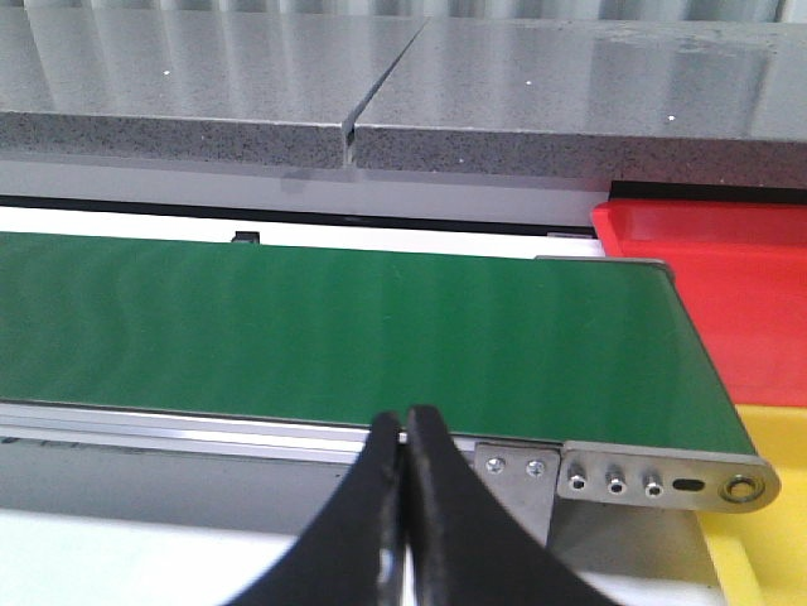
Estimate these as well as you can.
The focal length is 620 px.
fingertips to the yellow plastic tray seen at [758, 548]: 251 millimetres.
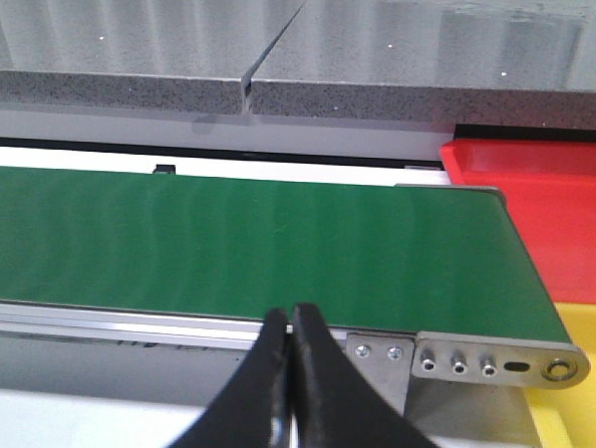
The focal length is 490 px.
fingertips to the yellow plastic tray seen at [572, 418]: 250 millimetres.
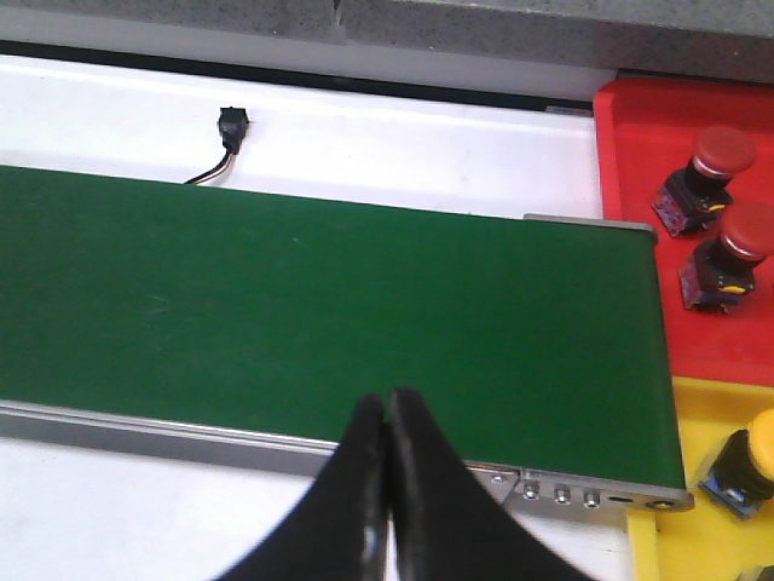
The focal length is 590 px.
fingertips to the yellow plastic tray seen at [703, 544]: 292 millimetres.
